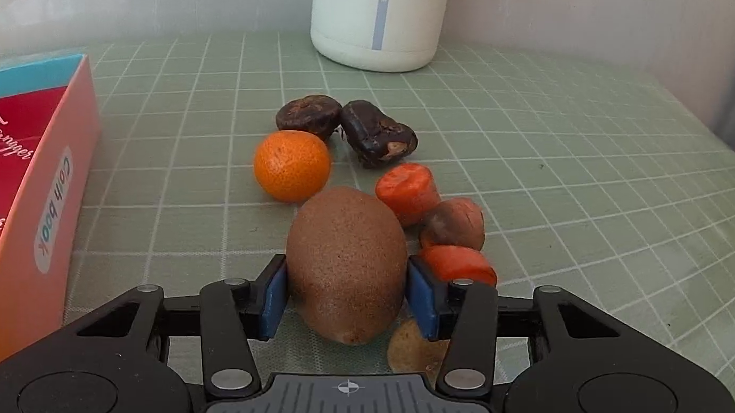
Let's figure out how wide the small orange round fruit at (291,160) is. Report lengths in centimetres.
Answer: 3.8
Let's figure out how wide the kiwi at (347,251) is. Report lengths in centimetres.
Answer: 3.9
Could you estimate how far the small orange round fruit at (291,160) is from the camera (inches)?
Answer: 7.4
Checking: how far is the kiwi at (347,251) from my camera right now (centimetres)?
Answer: 12.0
